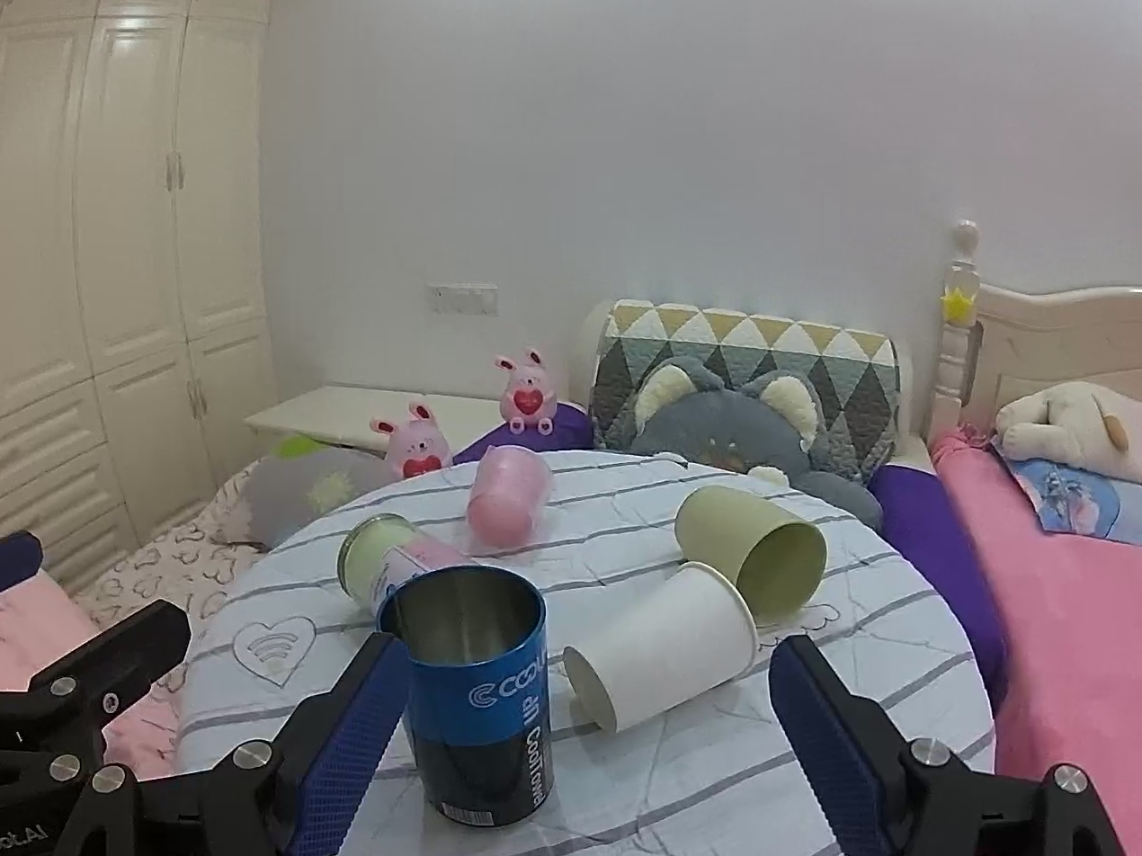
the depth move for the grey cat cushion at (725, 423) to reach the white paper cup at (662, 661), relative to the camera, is closer
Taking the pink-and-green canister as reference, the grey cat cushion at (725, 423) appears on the right side in the photo.
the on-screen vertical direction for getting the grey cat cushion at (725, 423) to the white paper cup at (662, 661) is down
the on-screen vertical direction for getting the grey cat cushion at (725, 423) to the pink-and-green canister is down
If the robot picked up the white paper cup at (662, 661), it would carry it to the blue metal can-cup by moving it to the left in the frame.
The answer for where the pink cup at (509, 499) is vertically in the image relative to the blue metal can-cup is up.
